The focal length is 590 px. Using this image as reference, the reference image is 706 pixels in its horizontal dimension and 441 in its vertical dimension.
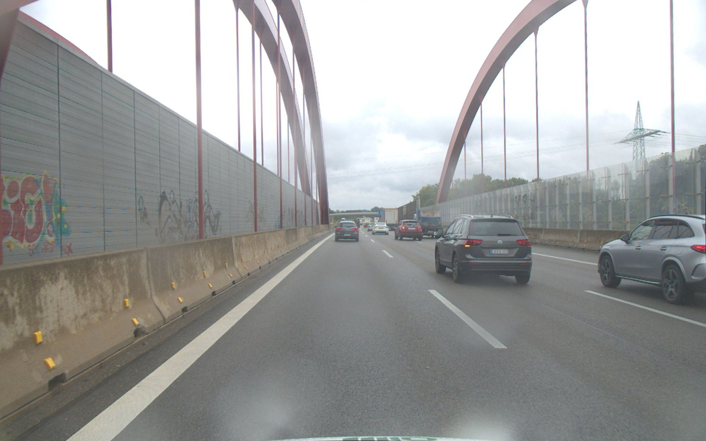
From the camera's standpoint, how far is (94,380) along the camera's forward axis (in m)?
5.23

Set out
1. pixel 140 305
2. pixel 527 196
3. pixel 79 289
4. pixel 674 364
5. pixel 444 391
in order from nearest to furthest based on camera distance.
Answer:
pixel 444 391
pixel 79 289
pixel 674 364
pixel 140 305
pixel 527 196

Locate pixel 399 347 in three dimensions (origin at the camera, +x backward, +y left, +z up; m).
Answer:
(-7.16, -0.50, -1.50)

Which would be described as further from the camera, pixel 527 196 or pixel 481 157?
pixel 481 157

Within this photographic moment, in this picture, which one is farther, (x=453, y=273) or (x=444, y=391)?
(x=453, y=273)

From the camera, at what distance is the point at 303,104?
56745mm

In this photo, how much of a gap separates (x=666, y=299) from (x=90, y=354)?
10612 mm

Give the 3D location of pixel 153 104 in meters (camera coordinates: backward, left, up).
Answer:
(-16.54, 5.73, 3.00)

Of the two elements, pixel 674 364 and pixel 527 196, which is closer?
pixel 674 364

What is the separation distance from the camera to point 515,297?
11.8m

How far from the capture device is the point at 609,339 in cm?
772

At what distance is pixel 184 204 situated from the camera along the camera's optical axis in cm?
1949

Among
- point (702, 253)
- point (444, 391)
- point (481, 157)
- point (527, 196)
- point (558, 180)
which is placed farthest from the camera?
point (481, 157)

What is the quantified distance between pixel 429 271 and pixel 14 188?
1155cm

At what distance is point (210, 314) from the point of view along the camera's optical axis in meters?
9.41

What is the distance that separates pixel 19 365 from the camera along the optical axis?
4.70 m

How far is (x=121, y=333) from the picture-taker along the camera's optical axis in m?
6.54

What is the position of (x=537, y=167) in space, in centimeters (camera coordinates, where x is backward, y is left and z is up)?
(-4706, -1413, 374)

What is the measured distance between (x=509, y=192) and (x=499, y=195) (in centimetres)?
266

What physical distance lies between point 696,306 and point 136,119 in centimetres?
1318

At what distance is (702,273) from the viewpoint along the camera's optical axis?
10.4m

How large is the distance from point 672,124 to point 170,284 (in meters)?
25.6

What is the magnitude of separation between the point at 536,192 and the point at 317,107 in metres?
33.8
